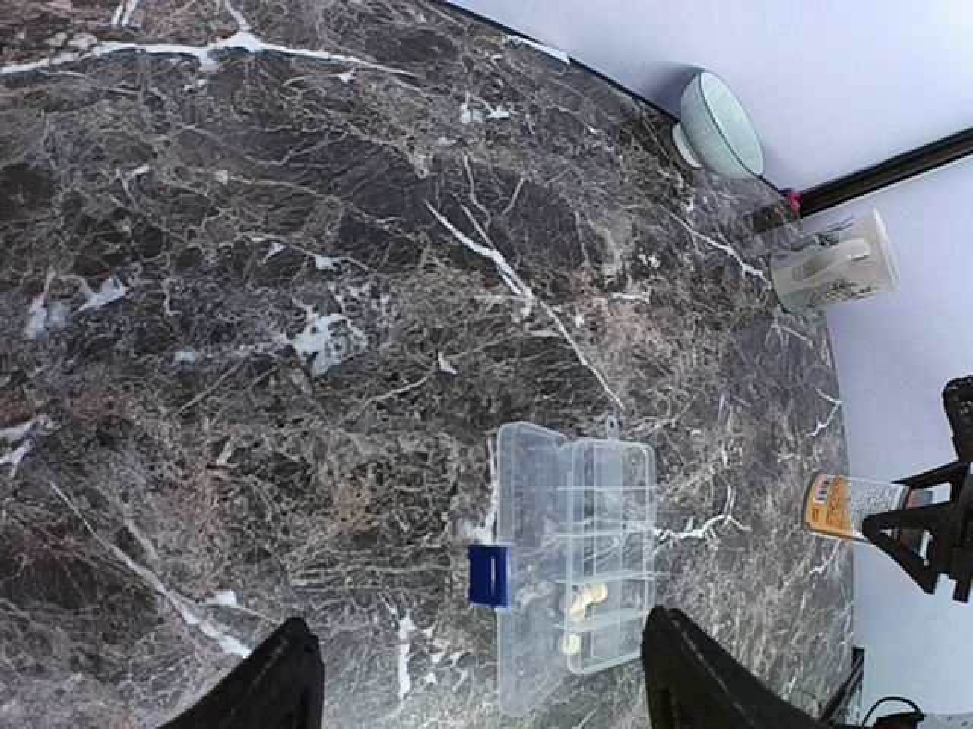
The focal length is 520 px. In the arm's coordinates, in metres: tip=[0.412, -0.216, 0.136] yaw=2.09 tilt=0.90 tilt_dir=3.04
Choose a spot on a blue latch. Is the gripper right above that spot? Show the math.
Blue latch: pixel (488, 561)
Spot straight below the gripper: (302, 572)
Offset right in the image ≈ 0.065 m
Offset up in the image ≈ 0.005 m
Image right, in the arm's axes = (cos(yaw), sin(yaw)) = (cos(2.09), sin(2.09)) = (-0.496, 0.868)
Image up, in the arm's axes = (-sin(yaw), cos(yaw)) = (-0.868, -0.496)
Move = offset right × image right + offset up × image up = 0.065 × (-0.496, 0.868) + 0.005 × (-0.868, -0.496) = (-0.037, 0.054) m
Goal = tip + move = (0.412, -0.216) + (-0.037, 0.054) = (0.375, -0.162) m
Length of the move = √((-0.037)² + 0.054²) = 0.065 m
Lined up (within 0.02 m)? 0.065 ≥ 0.02, so no
